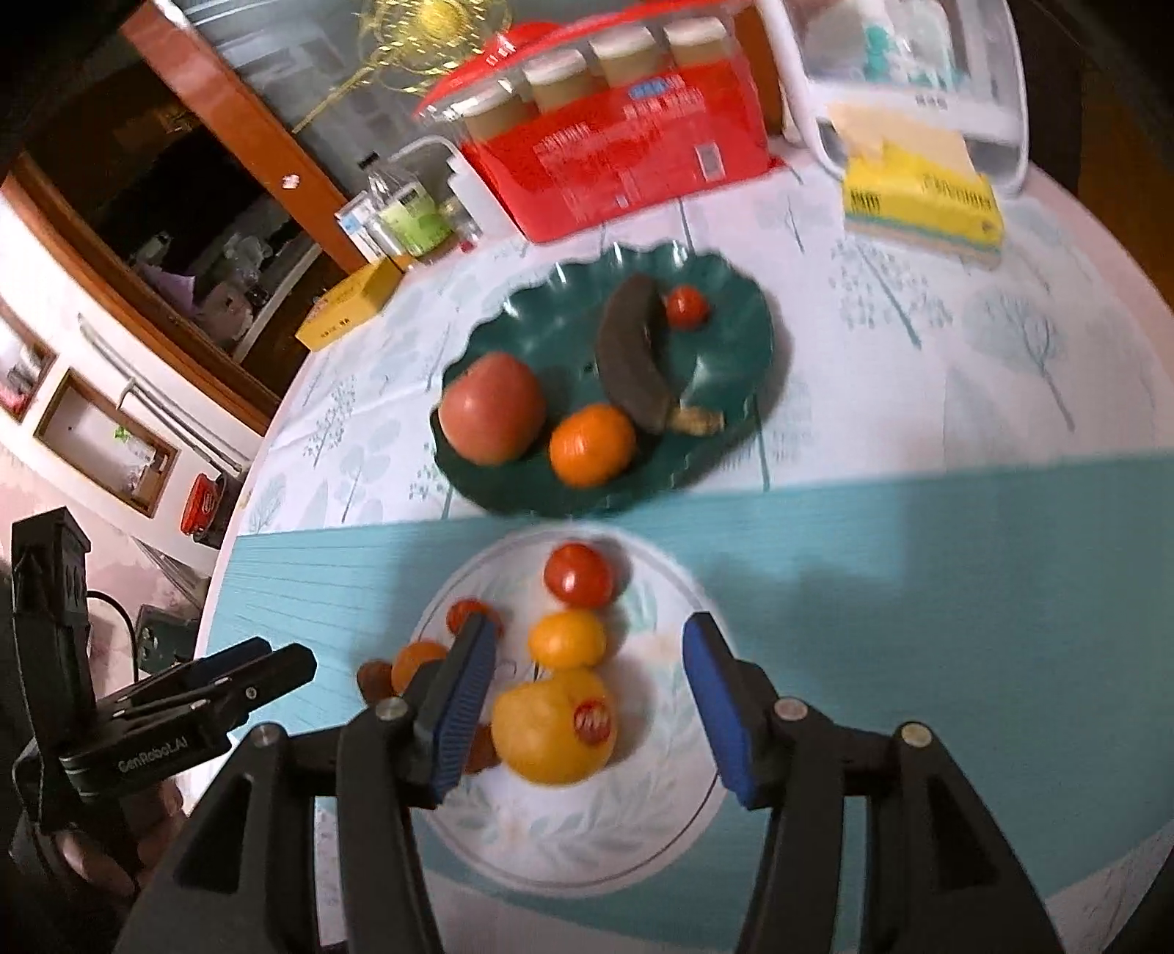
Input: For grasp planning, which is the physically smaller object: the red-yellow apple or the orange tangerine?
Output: The orange tangerine
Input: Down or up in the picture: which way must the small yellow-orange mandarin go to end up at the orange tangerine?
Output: Up
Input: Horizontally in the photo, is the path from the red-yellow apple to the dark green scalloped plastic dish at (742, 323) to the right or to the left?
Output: Right
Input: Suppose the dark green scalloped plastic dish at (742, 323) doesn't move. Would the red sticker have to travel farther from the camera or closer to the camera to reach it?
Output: Farther
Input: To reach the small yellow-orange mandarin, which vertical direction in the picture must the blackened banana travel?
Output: Down
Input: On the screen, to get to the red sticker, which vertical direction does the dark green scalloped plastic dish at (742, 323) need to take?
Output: Down
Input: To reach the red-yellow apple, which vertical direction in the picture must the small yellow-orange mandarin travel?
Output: Up
